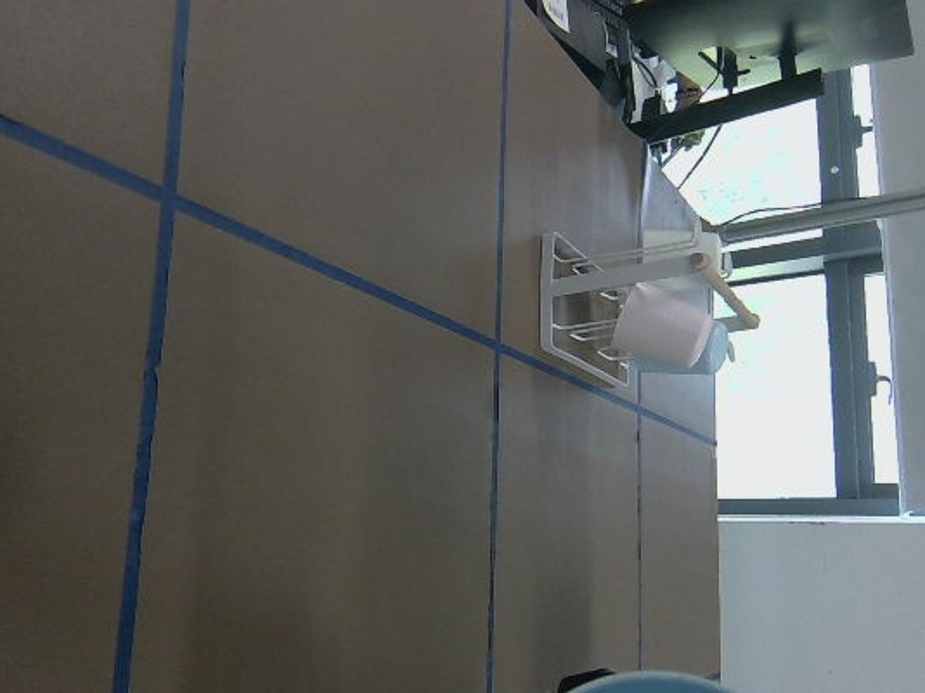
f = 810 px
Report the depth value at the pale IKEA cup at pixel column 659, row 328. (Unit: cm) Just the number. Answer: 81.5
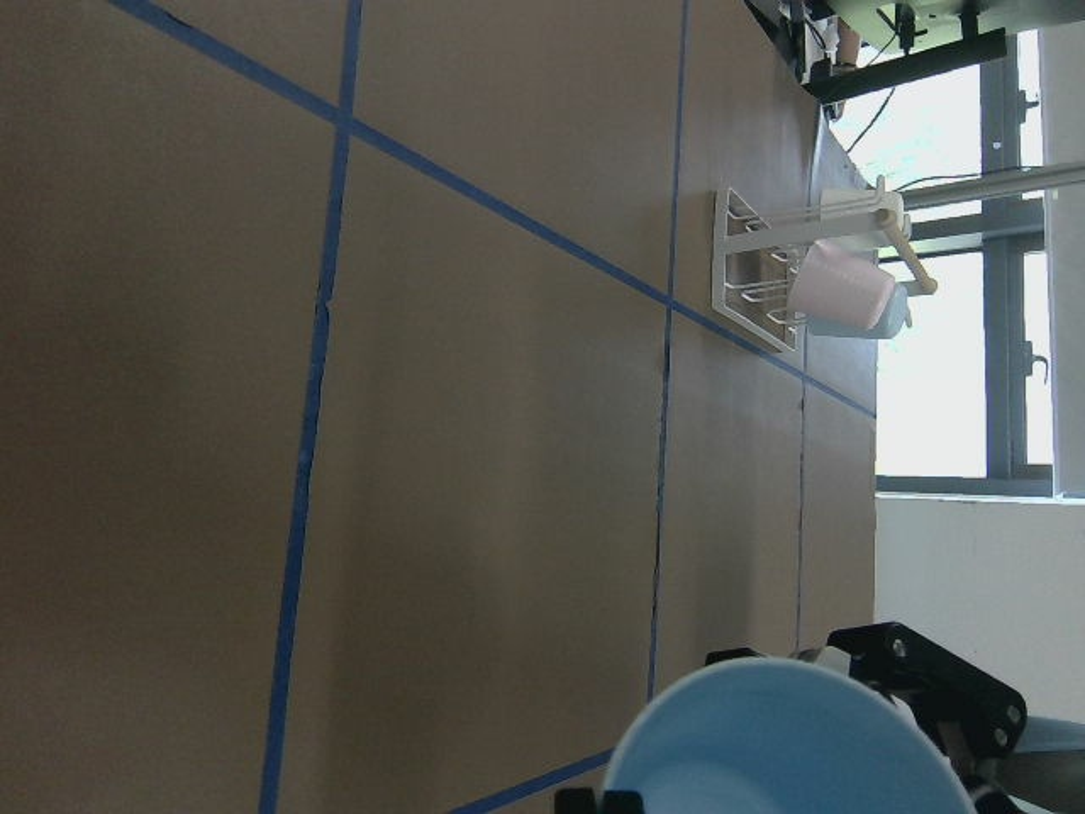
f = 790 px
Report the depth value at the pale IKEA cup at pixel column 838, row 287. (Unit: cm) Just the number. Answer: 76.4
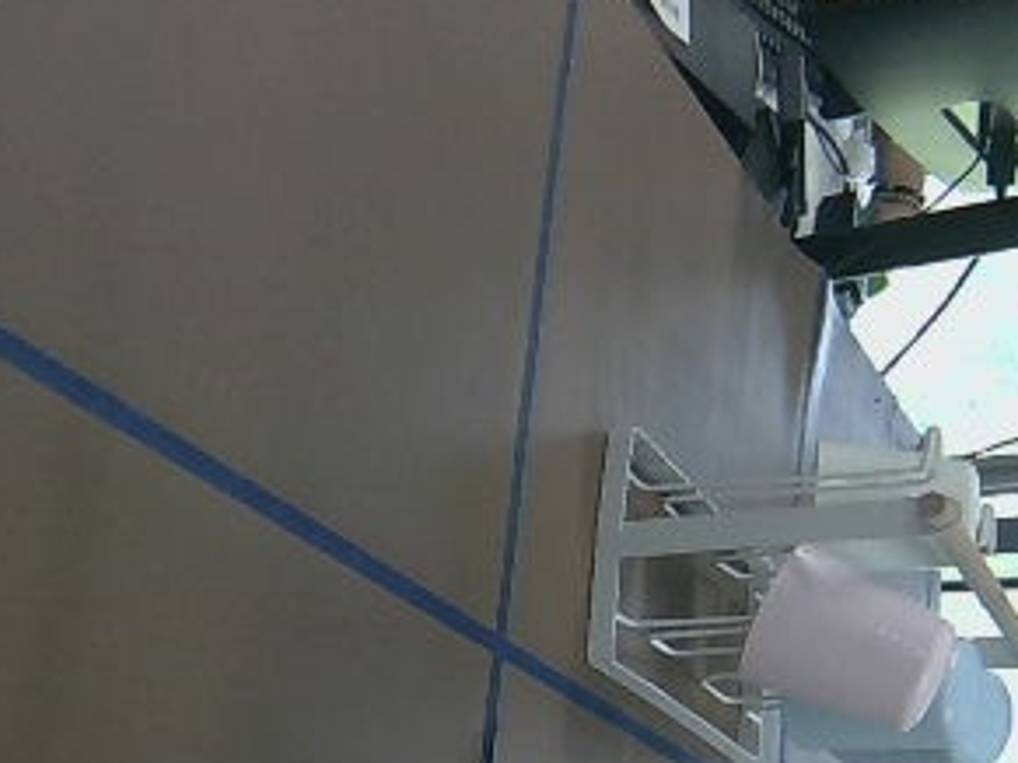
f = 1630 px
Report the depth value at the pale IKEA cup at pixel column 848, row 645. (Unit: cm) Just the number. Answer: 77.7
